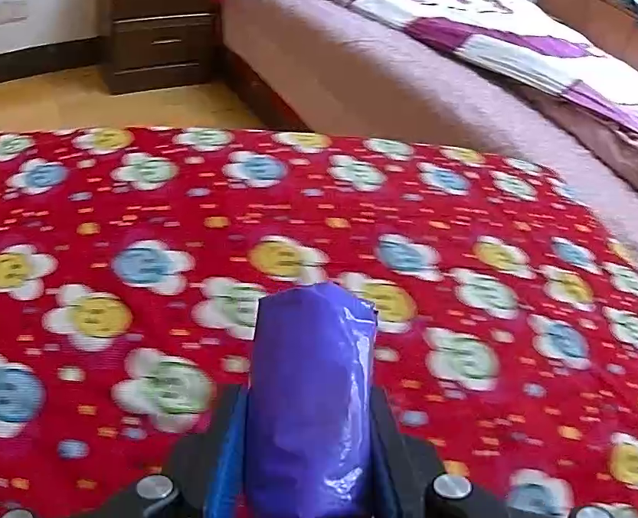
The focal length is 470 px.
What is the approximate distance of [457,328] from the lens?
0.242 metres

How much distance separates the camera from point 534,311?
26.5 centimetres

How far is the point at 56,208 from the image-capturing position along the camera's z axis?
247 mm

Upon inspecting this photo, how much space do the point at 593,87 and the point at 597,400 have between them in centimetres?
88.2

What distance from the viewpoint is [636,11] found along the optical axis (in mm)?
2186

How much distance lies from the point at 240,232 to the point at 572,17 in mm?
3390

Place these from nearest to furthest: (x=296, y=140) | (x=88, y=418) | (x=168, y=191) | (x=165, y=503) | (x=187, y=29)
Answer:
(x=165, y=503)
(x=88, y=418)
(x=168, y=191)
(x=296, y=140)
(x=187, y=29)

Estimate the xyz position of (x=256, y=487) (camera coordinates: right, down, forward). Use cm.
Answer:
(-1.3, 4.9, 9.1)

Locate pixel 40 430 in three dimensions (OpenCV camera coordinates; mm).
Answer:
(-110, 67, 154)

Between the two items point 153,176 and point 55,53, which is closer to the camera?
point 153,176

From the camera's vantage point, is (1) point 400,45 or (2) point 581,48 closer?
(1) point 400,45

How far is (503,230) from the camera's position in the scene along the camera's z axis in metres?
0.321

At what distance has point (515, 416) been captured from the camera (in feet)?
0.674

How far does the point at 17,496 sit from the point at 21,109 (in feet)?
5.460

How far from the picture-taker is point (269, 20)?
1.272 m

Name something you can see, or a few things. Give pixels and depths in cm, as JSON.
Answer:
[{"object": "crumpled purple plastic wrapper", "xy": [312, 408], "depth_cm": 10.0}, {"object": "red smiley-flower cloth", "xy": [24, 324], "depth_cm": 18.7}, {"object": "dark nightstand", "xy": [155, 17], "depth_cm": 140.6}]

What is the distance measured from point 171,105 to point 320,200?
1.405 m

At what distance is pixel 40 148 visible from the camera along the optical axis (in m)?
0.286
